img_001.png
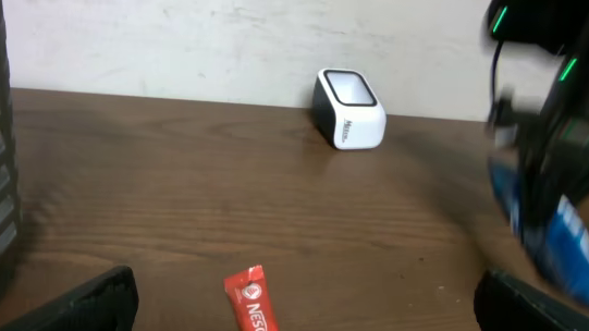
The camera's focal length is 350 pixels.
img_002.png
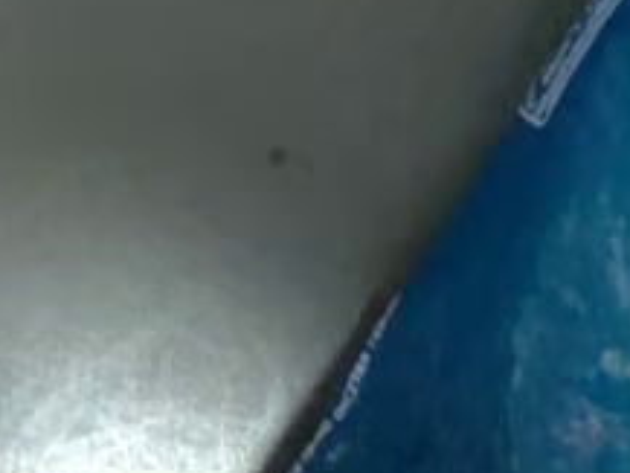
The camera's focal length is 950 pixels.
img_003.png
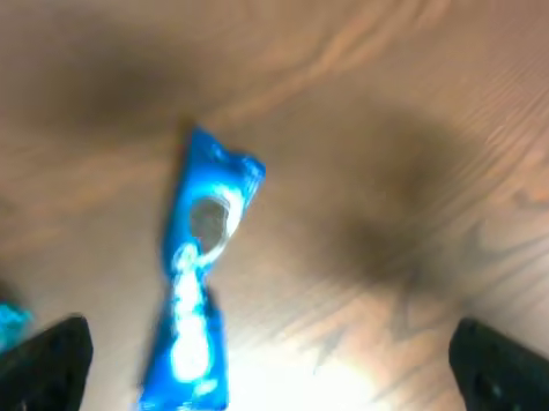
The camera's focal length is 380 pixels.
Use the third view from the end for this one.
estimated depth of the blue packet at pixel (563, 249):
11 inches
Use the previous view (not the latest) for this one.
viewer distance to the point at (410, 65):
3 inches
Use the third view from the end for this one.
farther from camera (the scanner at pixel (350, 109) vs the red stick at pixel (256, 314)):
the scanner
